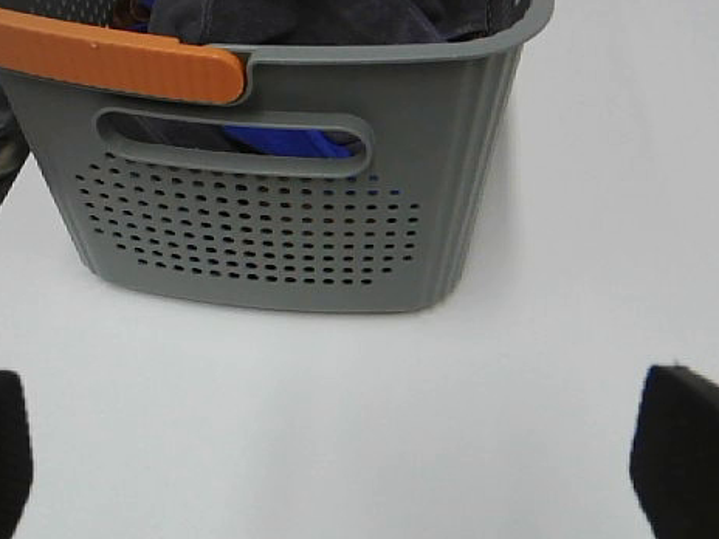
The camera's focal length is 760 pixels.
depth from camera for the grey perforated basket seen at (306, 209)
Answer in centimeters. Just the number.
36.2

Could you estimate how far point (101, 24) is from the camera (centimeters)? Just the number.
48.2

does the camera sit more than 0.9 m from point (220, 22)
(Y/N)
N

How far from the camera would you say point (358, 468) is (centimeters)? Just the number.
38.8

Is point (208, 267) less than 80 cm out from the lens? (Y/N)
Y

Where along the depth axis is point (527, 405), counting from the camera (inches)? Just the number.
16.2

